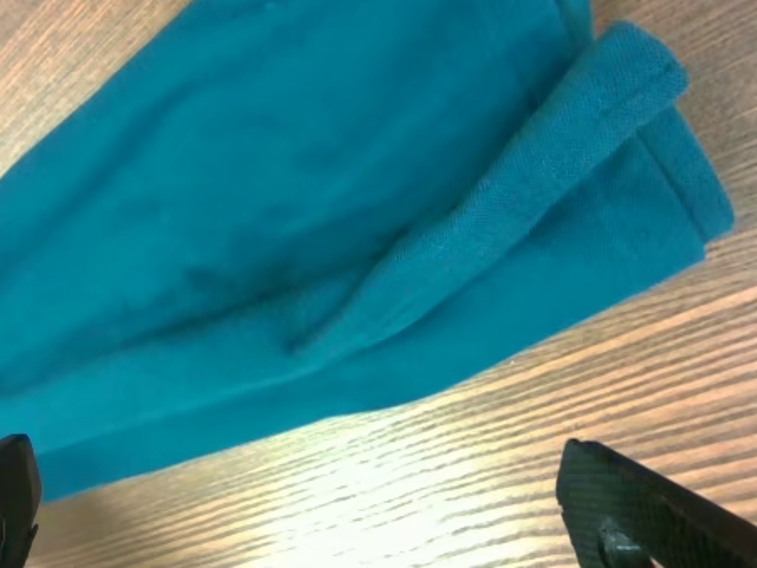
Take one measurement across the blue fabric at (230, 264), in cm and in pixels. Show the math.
True size ~ 20.0 cm
Endpoints: (166, 29), (277, 432)
Apparent size = sqrt((277 - 166)**2 + (432 - 29)**2) = 418 px
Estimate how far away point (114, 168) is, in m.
0.277
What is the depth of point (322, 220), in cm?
24.2
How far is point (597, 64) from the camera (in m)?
0.171
